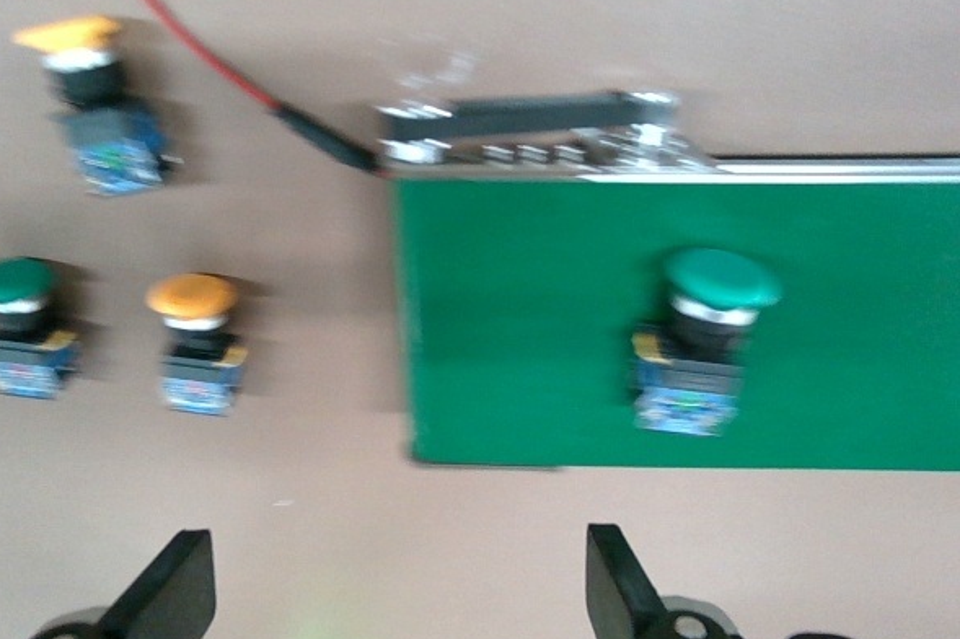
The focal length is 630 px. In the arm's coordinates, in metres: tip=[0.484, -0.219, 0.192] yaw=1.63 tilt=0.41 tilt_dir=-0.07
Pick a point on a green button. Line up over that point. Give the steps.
Green button: at (20, 277)
Where the gripper would land: (436, 296)
Offset right in the picture ≈ -0.232 m
Offset up in the picture ≈ -0.016 m, after correcting for the viewing angle (in raw pixels, the point is above the landing spot)
Picture right, in the arm's axes = (cos(yaw), sin(yaw)) = (cos(1.63), sin(1.63)) = (-0.059, 0.998)
Picture up, in the arm's axes = (-sin(yaw), cos(yaw)) = (-0.998, -0.059)
Move = offset right × picture right + offset up × picture up = -0.232 × (-0.059, 0.998) + (-0.016) × (-0.998, -0.059) = (0.030, -0.231) m
Goal = tip + move = (0.484, -0.219) + (0.030, -0.231) = (0.514, -0.450) m
Length of the move = √(0.030² + (-0.231)²) = 0.233 m
Lined up before the move (within 0.02 m)? 0.233 ≥ 0.02, so no
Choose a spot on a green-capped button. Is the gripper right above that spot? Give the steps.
Green-capped button: at (722, 279)
Where the gripper would land: (436, 296)
Offset right in the picture ≈ 0.119 m
Offset up in the picture ≈ 0.016 m
Picture right, in the arm's axes = (cos(yaw), sin(yaw)) = (cos(1.63), sin(1.63)) = (-0.059, 0.998)
Picture up, in the arm's axes = (-sin(yaw), cos(yaw)) = (-0.998, -0.059)
Move = offset right × picture right + offset up × picture up = 0.119 × (-0.059, 0.998) + 0.016 × (-0.998, -0.059) = (-0.023, 0.118) m
Goal = tip + move = (0.484, -0.219) + (-0.023, 0.118) = (0.461, -0.101) m
Length of the move = √((-0.023)² + 0.118²) = 0.120 m
Lined up (within 0.02 m)? 0.120 ≥ 0.02, so no
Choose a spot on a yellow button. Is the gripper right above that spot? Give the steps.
Yellow button: at (189, 295)
Where the gripper would land: (436, 296)
Offset right in the picture ≈ -0.137 m
Offset up in the picture ≈ -0.024 m
Picture right, in the arm's axes = (cos(yaw), sin(yaw)) = (cos(1.63), sin(1.63)) = (-0.059, 0.998)
Picture up, in the arm's axes = (-sin(yaw), cos(yaw)) = (-0.998, -0.059)
Move = offset right × picture right + offset up × picture up = -0.137 × (-0.059, 0.998) + (-0.024) × (-0.998, -0.059) = (0.032, -0.135) m
Goal = tip + move = (0.484, -0.219) + (0.032, -0.135) = (0.516, -0.354) m
Length of the move = √(0.032² + (-0.135)²) = 0.139 m
Lined up (within 0.02 m)? 0.139 ≥ 0.02, so no
